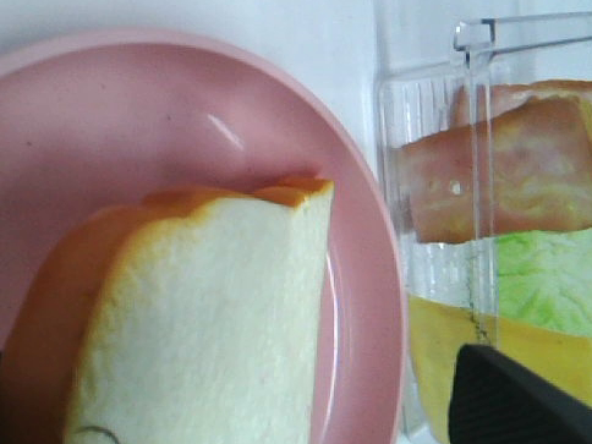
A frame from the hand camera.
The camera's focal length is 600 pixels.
Prompt: Which sideways direction is toward the bacon strip located at (548, 176) for the gripper, left or right?
Response: Right

Prompt: How should the gripper move laterally to line up with the cheese located at (568, 360): to the right or to the left?
Response: Right

Prompt: To get the cheese located at (568, 360) onto the bacon strip located at (548, 176), is the required image direction down or up?
Response: Up

Prompt: Looking across the image horizontally, which side of the gripper fingers is the pink plate located at (78, 124) on?
Response: Left

